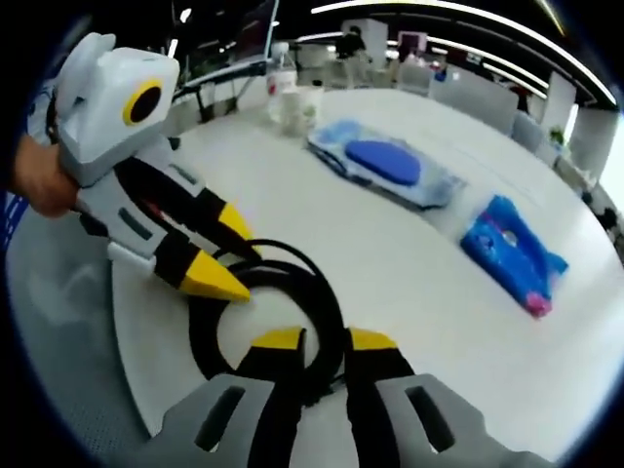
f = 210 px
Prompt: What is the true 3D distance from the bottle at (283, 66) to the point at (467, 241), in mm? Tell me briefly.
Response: The 3D distance between the bottle at (283, 66) and the point at (467, 241) comes to 408 mm.

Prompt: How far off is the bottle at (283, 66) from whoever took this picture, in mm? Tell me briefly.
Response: The bottle at (283, 66) lies at roughly 288 mm from the camera.

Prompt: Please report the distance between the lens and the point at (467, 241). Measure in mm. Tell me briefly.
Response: From where the picture was taken, the point at (467, 241) is about 158 mm away.

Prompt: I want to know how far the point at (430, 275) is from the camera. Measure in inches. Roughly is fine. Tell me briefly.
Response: Looking through the camera, the point at (430, 275) is about 6 in away.

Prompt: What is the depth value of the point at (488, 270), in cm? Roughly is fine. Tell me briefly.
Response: The point at (488, 270) sits 14 cm from the camera.

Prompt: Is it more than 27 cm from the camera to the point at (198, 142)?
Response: Yes.

